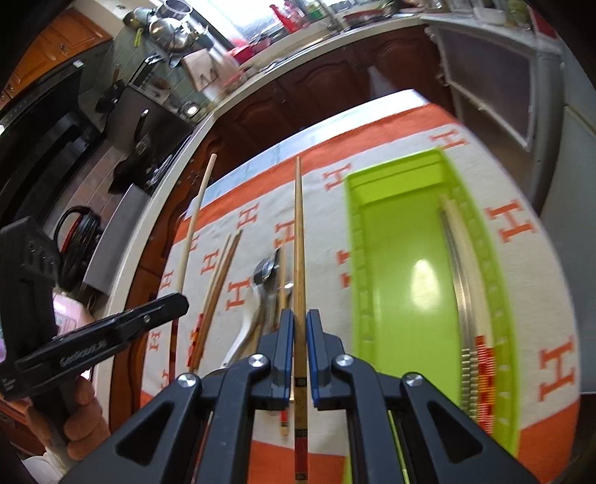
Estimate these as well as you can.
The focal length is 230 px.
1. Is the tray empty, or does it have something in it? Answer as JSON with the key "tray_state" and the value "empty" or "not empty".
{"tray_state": "not empty"}
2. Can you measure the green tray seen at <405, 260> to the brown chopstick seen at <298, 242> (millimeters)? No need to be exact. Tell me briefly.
Roughly 119 mm in a straight line.
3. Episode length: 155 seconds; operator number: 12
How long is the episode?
The episode is 155 seconds long.
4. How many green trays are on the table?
There is one green tray on the table.
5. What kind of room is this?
A kitchen
